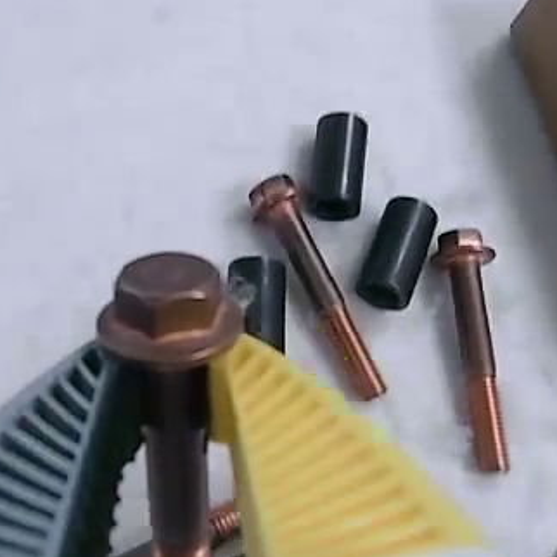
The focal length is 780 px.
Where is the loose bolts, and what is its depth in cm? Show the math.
Pixel: (315, 284)
Edge pixels: (265, 181), (363, 400)
Size in pixels = √((363 − 265)² + (400 − 181)²) = 240 px
Physical size ≈ 7.2 cm
Distance from the camera = focal length × physical size / size in pixels = 780 × 7.2 / 240 = 23.4 cm
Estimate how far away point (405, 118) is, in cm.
27.4
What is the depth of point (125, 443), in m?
0.111
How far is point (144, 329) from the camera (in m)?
0.118
